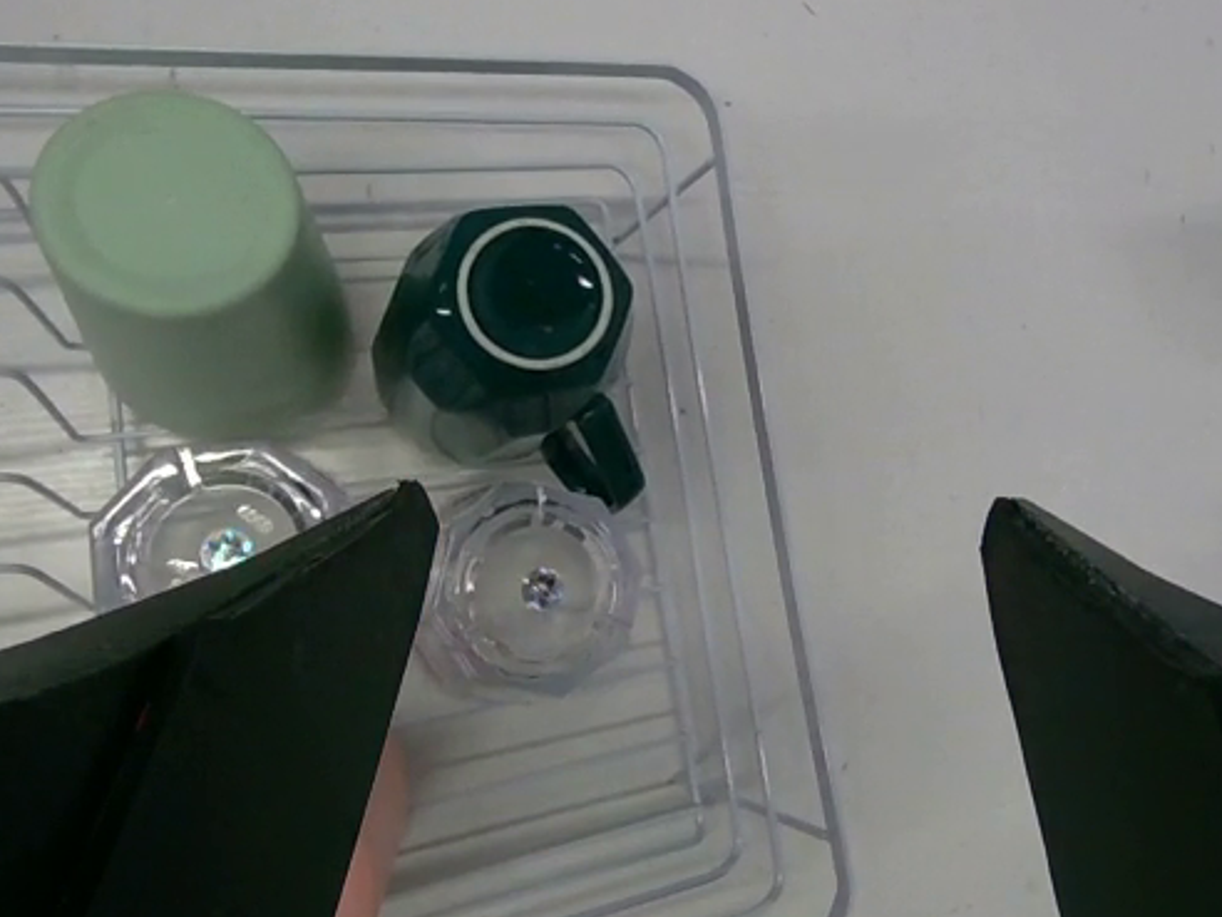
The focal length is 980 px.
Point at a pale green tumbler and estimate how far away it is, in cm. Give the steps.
Pixel: (185, 284)
Opposite edges: (76, 317), (311, 211)
Size in pixels = √((311 - 76)² + (317 - 211)²) = 258 px
Physical size ≈ 6.3 cm
Depth = focal length × physical size / size in pixels = 980 × 6.3 / 258 = 23.9 cm
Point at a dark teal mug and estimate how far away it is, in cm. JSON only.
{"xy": [522, 319], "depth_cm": 28.9}
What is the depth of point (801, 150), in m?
0.495
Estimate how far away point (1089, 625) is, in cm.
10.6
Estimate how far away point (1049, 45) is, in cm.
57.1
